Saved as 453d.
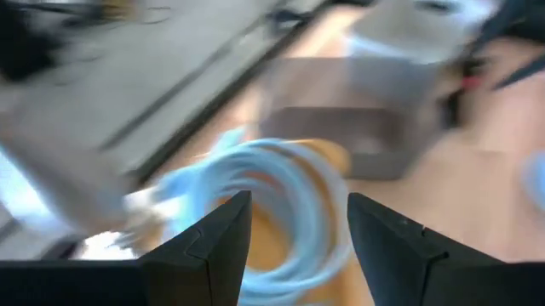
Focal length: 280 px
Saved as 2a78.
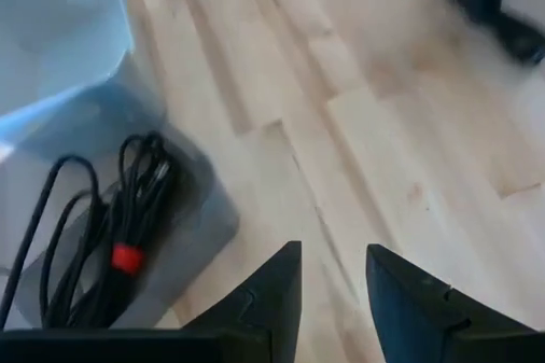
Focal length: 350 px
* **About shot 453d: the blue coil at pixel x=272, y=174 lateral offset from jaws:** left by 1.3 cm
